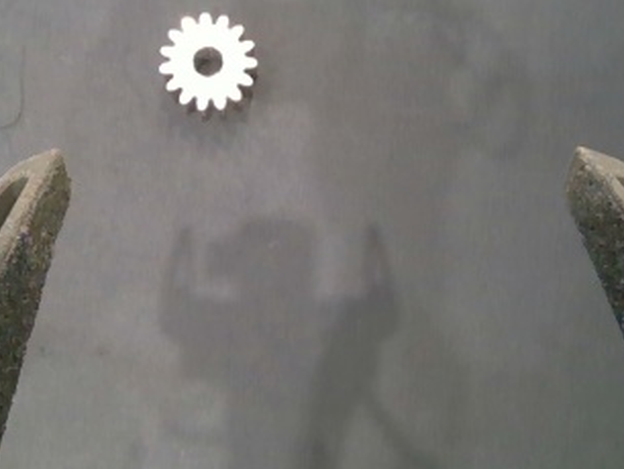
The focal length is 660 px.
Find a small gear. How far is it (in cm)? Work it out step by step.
Pixel: (209, 66)
Edges: (175, 29), (243, 97)
Size in pixels = sqrt((243 - 175)^2 + (97 - 29)^2) = 96 px
True size: about 4.9 cm
Depth = focal length * true size / size in pixels = 660 * 4.9 / 96 = 33.7 cm
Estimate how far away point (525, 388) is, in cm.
37.1
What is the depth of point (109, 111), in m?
0.371
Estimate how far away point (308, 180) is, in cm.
37.1
